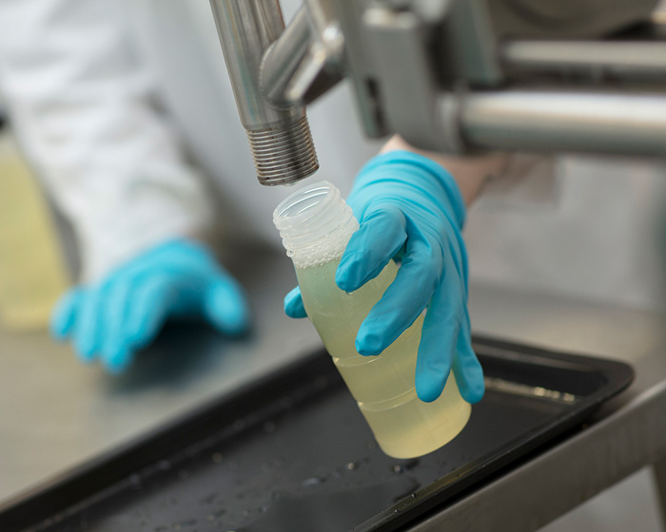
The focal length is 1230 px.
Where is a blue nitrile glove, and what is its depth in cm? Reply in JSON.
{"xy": [425, 271], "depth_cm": 77.5}
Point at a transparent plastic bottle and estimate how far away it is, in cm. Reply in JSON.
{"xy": [343, 318], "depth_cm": 79.8}
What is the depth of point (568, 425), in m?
0.861
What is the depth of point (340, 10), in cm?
73.3
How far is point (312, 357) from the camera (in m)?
1.085
